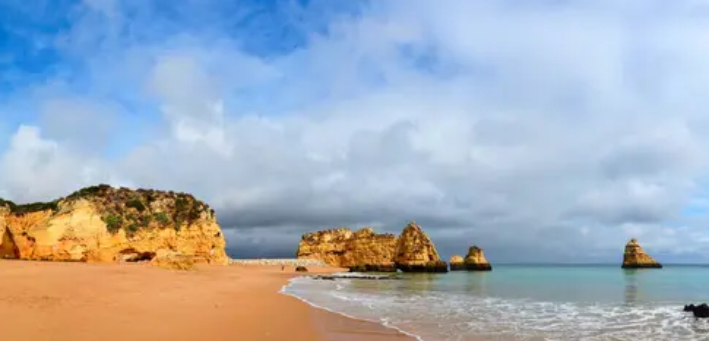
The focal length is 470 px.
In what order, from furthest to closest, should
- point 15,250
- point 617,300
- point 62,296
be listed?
1. point 15,250
2. point 617,300
3. point 62,296

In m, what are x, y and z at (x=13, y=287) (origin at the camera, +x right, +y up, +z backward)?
(-9.64, -3.31, -13.01)

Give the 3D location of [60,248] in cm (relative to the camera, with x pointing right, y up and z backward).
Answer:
(-2157, -570, -3393)

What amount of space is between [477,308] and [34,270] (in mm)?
19194

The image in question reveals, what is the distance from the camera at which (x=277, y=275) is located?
4759 centimetres

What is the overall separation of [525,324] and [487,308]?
525 cm

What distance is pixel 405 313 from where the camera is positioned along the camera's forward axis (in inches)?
686

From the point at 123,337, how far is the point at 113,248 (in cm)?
3221

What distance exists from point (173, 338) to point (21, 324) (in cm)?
267

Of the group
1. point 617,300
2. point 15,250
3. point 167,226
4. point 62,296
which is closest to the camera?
point 62,296

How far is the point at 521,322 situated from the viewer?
51.0 ft

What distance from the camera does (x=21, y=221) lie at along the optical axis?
34927 millimetres

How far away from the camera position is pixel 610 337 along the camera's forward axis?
41.8 ft

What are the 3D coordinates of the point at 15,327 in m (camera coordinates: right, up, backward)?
(-5.98, -2.76, -8.09)

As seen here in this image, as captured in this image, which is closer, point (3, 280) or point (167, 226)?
point (3, 280)

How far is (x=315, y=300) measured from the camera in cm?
2220

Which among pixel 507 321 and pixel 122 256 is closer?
pixel 507 321

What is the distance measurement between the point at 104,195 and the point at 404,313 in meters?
34.3

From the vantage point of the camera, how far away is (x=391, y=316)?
54.0 feet

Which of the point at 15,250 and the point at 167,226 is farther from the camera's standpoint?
the point at 167,226

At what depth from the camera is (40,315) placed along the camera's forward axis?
9425 millimetres

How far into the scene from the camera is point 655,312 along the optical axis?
1971 cm

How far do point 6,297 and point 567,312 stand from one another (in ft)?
61.8
